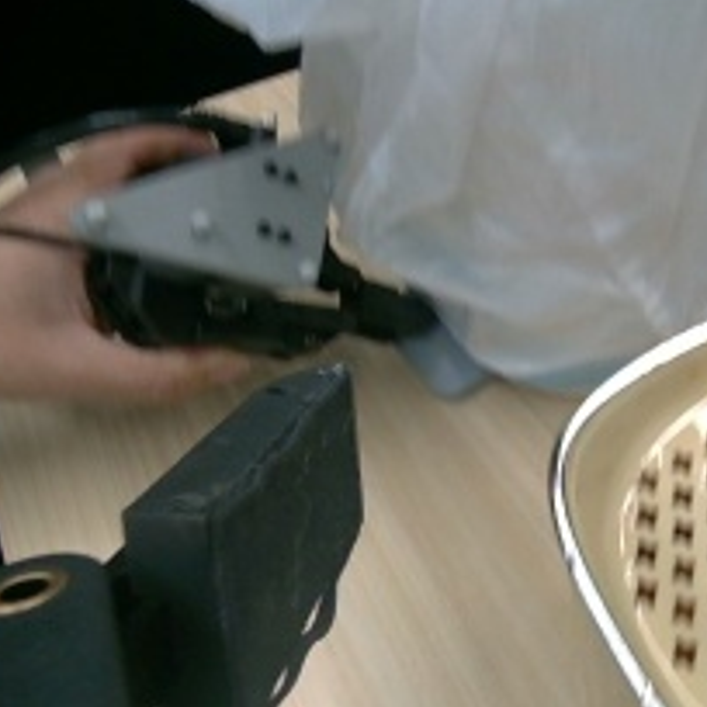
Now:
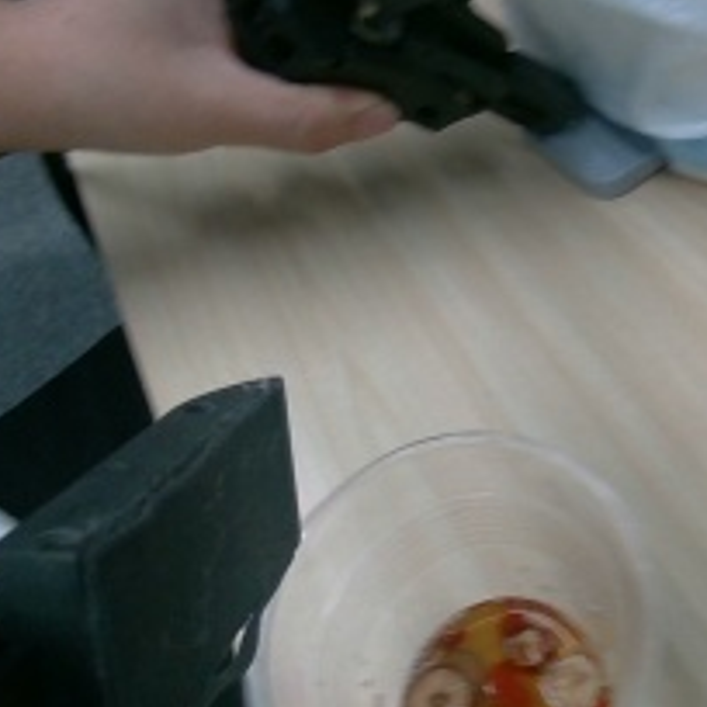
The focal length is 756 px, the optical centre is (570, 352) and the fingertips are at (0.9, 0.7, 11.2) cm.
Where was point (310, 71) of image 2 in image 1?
[164, 340]
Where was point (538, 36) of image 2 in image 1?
[387, 271]
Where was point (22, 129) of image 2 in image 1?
out of view
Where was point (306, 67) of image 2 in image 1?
[160, 338]
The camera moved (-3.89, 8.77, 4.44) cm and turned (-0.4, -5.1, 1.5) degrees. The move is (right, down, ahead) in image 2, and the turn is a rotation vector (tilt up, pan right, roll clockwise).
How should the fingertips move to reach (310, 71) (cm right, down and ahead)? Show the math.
Match in image 1: (164, 340)
Lens distortion: small
Corrected for the turn = (164, 340) rotated by (0.4, 5.1, -1.5) degrees = (247, 345)
Disparity in y = 345 - 71 = 274 px
Pixels from centre = 345 - 352 = -7 px
Depth = (focal length × move down - pixels from centre × move ahead) / disparity = (756 × 8.77 - (-7) × 4.44) / 274 = (6630.12 - (-31.08)) / 274 = 6661.2 / 274 = 24.3 cm
Right of the camera = (x - centre x) × depth / focal length = (310 - 570) × 24.3 / 756 = -8.4 cm
Down from the camera = (y - centre y) × depth / focal length = (71 - 352) × 24.3 / 756 = -9.0 cm
Offset = (right, down, depth) - fingertips = (-8.4, -9.0, 24.3) - (0.9, 0.7, 11.2) = (-9.3, -9.7, 13.1) cm
Between the fingers? no
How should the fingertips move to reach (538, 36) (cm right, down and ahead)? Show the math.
Match in image 1: (387, 271)
Lens distortion: small
Corrected for the turn = (387, 271) rotated by (0.4, 5.1, -1.5) degrees = (455, 271)
Disparity in y = 271 - 36 = 235 px
Pixels from centre = 271 - 352 = -81 px
Depth = (focal length × move down - pixels from centre × move ahead) / disparity = (756 × 8.77 - (-81) × 4.44) / 235 = (6630.12 - (-359.64)) / 235 = 6989.76 / 235 = 29.7 cm
Right of the camera = (x - centre x) × depth / focal length = (538 - 570) × 29.7 / 756 = -1.3 cm
Down from the camera = (y - centre y) × depth / focal length = (36 - 352) × 29.7 / 756 = -12.4 cm
Offset = (right, down, depth) - fingertips = (-1.3, -12.4, 29.7) - (0.9, 0.7, 11.2) = (-2.2, -13.1, 18.5) cm
Between the fingers? no
